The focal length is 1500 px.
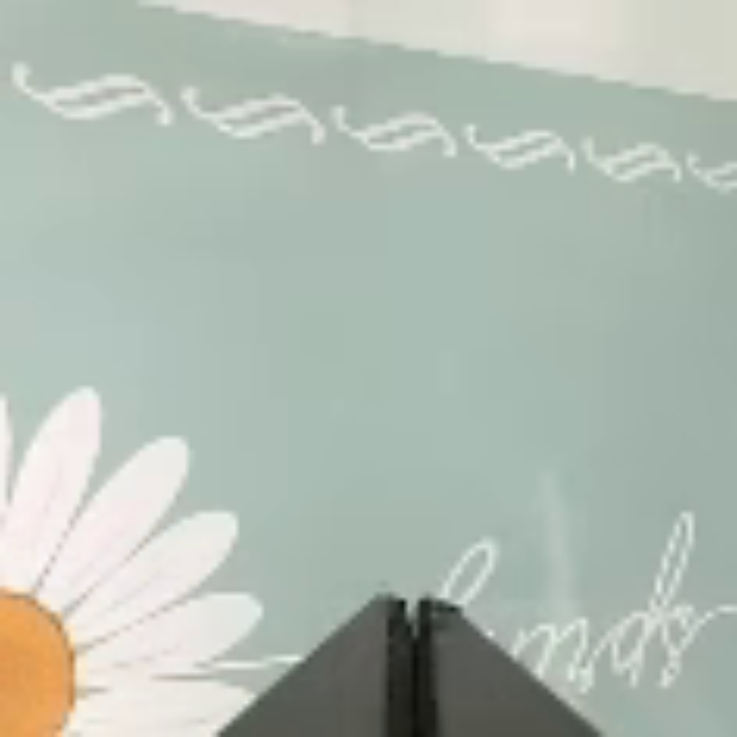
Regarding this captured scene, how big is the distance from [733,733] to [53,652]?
0.628 ft

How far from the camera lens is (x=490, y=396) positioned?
345 millimetres

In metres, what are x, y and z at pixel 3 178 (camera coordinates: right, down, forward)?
(-0.068, -0.035, 0.283)

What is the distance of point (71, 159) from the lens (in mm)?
290

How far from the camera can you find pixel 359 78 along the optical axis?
0.323 metres

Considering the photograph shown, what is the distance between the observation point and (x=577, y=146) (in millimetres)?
355

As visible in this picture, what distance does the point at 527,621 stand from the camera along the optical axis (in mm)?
354

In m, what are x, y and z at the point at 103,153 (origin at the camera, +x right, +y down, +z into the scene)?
(-0.051, -0.041, 0.294)

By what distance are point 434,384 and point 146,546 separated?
2.98 inches

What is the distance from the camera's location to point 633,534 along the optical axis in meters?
0.370

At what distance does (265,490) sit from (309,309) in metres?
0.039

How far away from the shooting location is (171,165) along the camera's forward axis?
0.301 metres

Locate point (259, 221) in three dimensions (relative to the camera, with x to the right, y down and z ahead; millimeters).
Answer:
(-22, -30, 312)

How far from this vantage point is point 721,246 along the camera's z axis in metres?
0.381

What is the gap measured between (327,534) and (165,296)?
2.48 inches

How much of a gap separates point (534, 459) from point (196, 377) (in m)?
0.089

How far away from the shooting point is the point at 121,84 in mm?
295
